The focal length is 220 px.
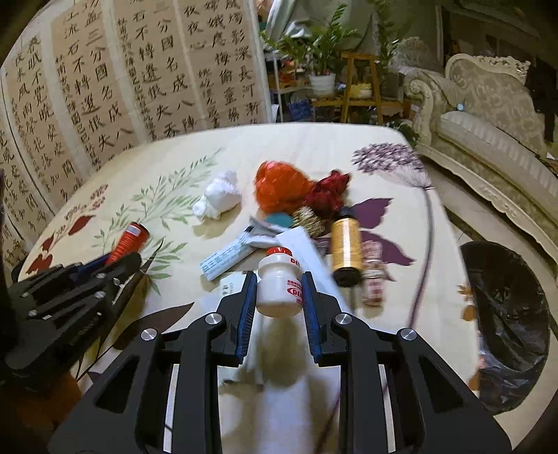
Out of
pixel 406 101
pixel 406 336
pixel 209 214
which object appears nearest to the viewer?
pixel 406 336

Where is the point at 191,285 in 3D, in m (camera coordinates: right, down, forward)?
(-0.076, 0.052, 0.169)

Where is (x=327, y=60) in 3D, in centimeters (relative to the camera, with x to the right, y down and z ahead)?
(27.4, -95.0, 95.1)

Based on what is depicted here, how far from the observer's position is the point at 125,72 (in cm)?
54.2

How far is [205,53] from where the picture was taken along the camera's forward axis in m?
0.679

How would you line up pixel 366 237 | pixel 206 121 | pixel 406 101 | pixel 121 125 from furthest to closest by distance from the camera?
pixel 406 101 → pixel 206 121 → pixel 121 125 → pixel 366 237

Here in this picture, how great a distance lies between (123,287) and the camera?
171mm

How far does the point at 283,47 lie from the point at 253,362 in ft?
4.458

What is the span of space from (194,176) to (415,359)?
0.329 m

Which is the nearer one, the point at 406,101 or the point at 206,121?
the point at 206,121

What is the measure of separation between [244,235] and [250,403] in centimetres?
13.2

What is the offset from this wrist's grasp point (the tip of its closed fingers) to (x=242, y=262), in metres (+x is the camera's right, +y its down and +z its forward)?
(-0.033, -0.005, 0.051)

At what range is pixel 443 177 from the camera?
1205mm

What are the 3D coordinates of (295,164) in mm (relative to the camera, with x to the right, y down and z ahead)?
(22, -83, 286)

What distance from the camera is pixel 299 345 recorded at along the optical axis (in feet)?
0.415

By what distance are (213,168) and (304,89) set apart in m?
1.277

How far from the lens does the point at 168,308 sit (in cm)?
15.5

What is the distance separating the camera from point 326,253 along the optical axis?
0.579 ft

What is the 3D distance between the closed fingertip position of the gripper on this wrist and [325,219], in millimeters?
86

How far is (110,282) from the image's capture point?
0.108 m

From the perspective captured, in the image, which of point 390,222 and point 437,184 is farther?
point 437,184

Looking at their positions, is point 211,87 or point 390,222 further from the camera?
point 211,87

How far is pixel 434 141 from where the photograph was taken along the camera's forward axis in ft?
3.729

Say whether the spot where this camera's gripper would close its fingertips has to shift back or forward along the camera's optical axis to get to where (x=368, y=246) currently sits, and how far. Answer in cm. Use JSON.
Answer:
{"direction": "forward", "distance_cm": 3.1}

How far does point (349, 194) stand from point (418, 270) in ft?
0.366

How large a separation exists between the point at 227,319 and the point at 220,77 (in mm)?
1033

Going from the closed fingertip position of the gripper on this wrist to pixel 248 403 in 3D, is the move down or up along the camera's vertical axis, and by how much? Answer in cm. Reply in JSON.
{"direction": "down", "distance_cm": 7.5}
